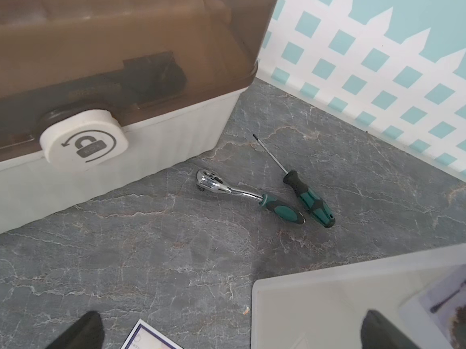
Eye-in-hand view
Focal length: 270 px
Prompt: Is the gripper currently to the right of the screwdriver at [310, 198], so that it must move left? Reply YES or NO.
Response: NO

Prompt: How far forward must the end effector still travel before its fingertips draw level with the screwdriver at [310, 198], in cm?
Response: Roughly 24.6 cm ahead of the tips.

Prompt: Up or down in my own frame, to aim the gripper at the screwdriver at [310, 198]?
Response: It's down.

